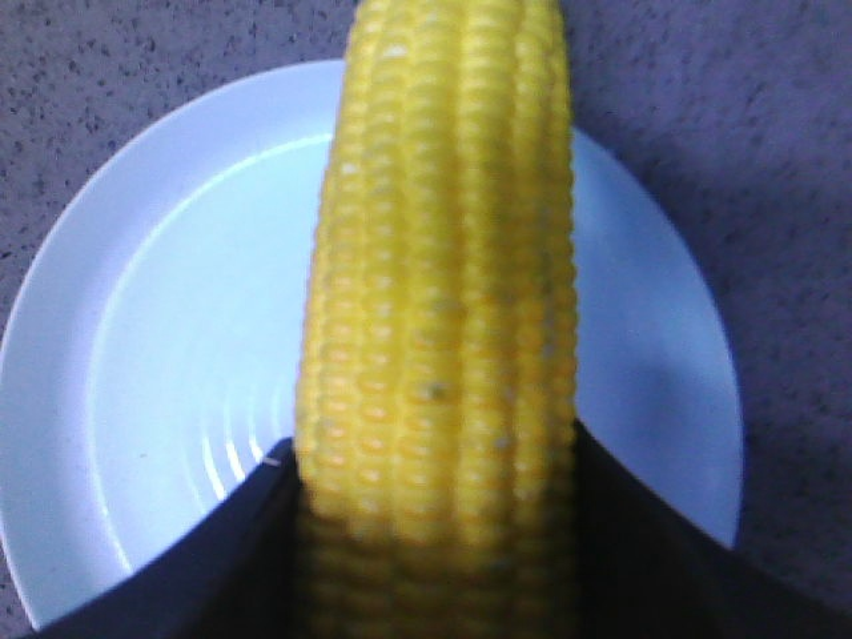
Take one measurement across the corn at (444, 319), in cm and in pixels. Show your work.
Actual size ≈ 4.2 cm
Edge pixels: (306, 319), (575, 319)
Apparent size = 575 - 306 = 269 px
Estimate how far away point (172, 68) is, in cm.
20.1
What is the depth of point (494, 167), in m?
0.098
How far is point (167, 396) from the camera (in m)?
0.184
